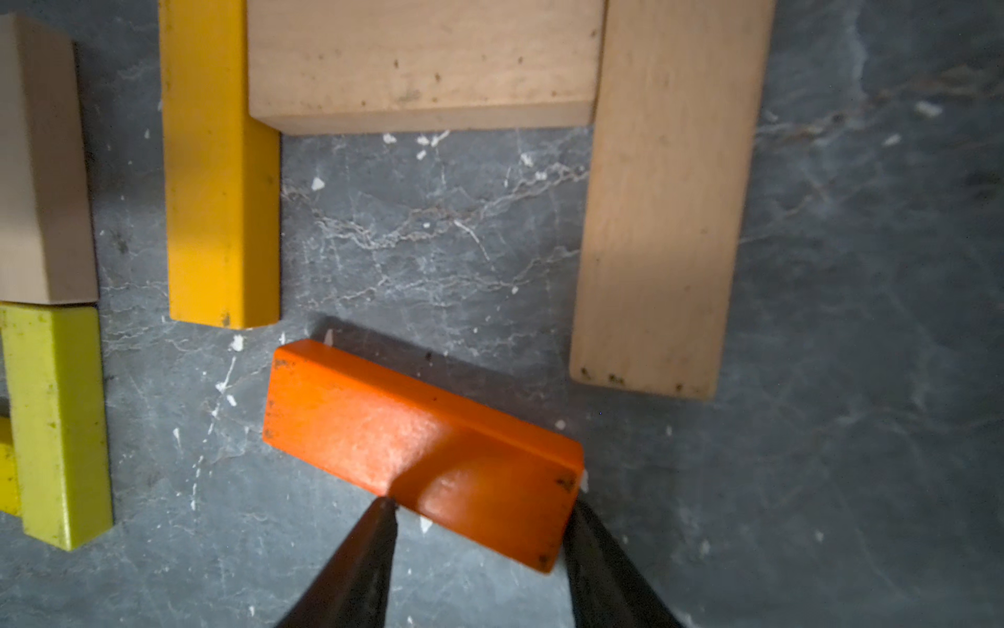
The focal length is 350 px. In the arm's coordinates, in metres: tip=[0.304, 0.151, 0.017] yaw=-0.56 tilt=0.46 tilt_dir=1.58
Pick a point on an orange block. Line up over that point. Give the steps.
Orange block: at (413, 434)
Going straight down, the gripper lands at: (485, 515)
Gap right in the picture ≈ -0.017 m
Gap up in the picture ≈ 0.022 m
Picture right, in the arm's axes = (cos(yaw), sin(yaw)) = (cos(-0.56), sin(-0.56)) = (0.847, -0.531)
Picture up, in the arm's axes = (-sin(yaw), cos(yaw)) = (0.531, 0.847)
Move = gap right × picture right + gap up × picture up = -0.017 × (0.847, -0.531) + 0.022 × (0.531, 0.847) = (-0.003, 0.028) m
New position = tip + move = (0.304, 0.151) + (-0.003, 0.028) = (0.301, 0.179) m
Length of the move = √((-0.003)² + 0.028²) = 0.028 m
Lined up to begin with (within 0.02 m)? 0.028 ≥ 0.02, so no
